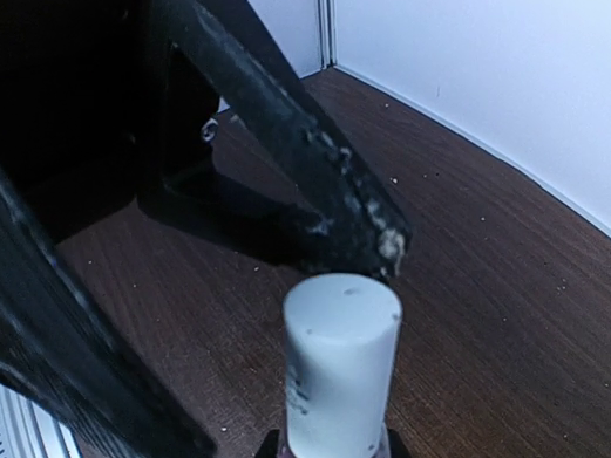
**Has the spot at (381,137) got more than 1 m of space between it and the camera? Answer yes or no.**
No.

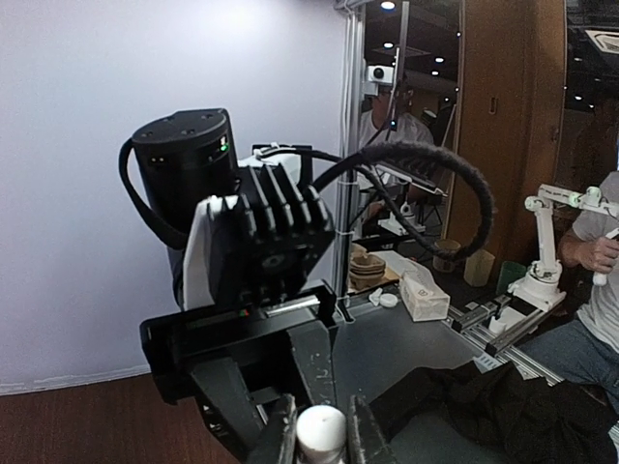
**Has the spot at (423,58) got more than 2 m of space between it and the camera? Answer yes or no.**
Yes.

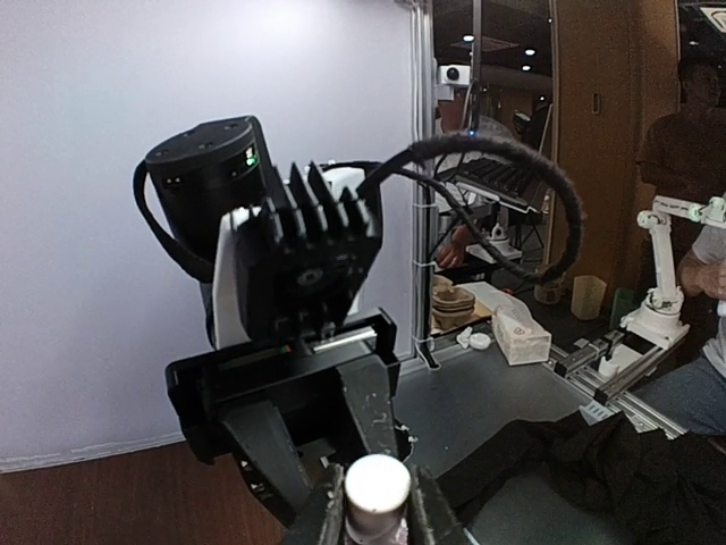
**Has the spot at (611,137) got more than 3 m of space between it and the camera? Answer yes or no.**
No.

